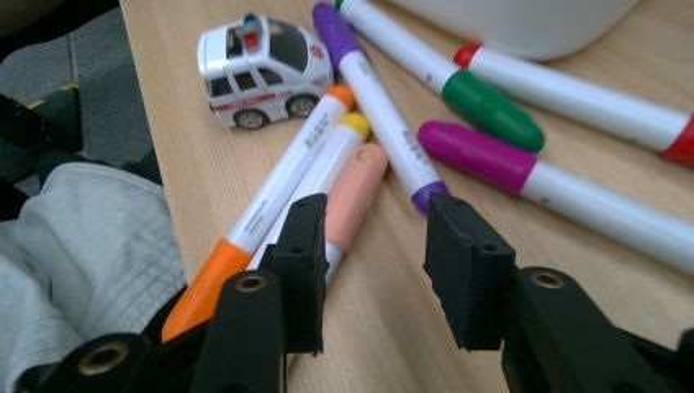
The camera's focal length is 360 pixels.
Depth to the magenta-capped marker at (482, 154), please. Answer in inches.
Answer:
5.4
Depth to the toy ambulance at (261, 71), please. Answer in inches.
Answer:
6.2
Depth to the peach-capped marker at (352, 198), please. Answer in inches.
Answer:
5.8
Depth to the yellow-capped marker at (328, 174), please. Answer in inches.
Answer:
5.9
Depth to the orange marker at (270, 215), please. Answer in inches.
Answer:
5.9
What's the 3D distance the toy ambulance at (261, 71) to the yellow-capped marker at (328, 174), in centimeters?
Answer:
5.5
